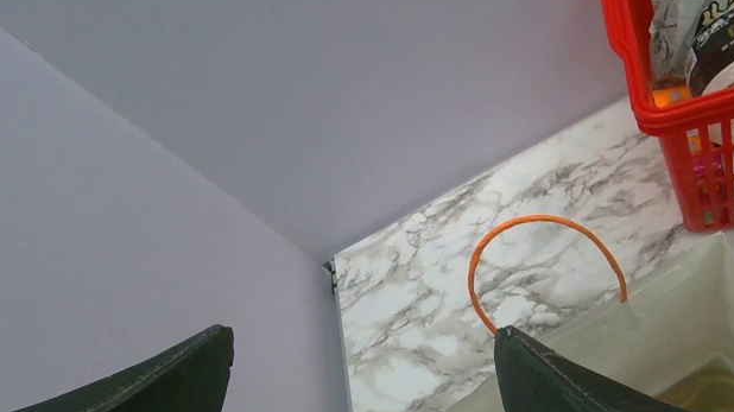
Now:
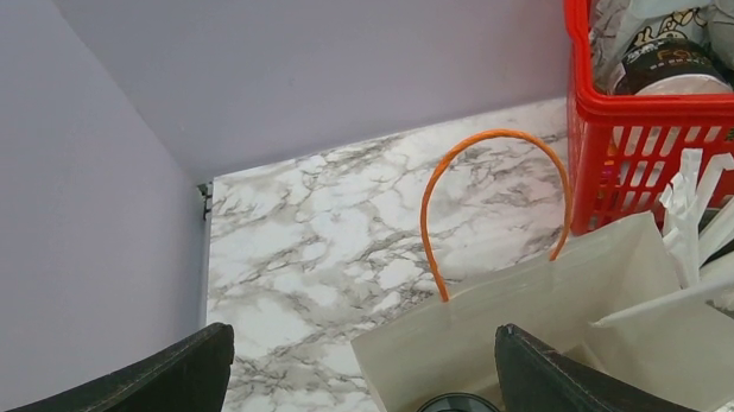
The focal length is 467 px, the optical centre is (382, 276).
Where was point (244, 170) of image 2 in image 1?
[357, 242]
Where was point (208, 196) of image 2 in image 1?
[333, 272]
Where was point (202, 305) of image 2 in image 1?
[345, 372]
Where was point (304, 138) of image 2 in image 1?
[401, 201]
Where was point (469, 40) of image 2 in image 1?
[530, 70]
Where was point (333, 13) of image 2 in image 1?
[395, 94]
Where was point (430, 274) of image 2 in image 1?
[543, 306]
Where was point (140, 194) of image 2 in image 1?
[277, 289]
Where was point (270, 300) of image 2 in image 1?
[400, 358]
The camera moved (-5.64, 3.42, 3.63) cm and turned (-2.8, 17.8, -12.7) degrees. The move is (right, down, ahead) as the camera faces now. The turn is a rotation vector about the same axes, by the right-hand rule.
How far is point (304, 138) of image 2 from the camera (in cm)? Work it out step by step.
In image 1: (401, 201)
Lens distortion: small
Corrected for the turn = (401, 201) rotated by (2.8, -17.8, 12.7) degrees = (273, 164)
Disparity in x = 273 - 304 = -31 px
Pixels from centre = 273 - 382 = -109 px
Depth = (focal length × move right - pixels from centre × move ahead) / disparity = (467 × (-5.64) - (-109) × 3.63) / (-31) = (-2633.88 - (-395.67)) / (-31) = -2238.21 / (-31) = 72.2 cm
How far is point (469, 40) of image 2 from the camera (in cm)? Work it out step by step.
In image 1: (530, 70)
Lens distortion: small
Corrected for the turn = (530, 70) rotated by (2.8, -17.8, 12.7) degrees = (425, 77)
Disparity in x = 425 - 469 = -44 px
Pixels from centre = 425 - 382 = 43 px
Depth = (focal length × move right - pixels from centre × move ahead) / disparity = (467 × (-5.64) - 43 × 3.63) / (-44) = (-2633.88 - 156.09) / (-44) = -2789.97 / (-44) = 63.4 cm
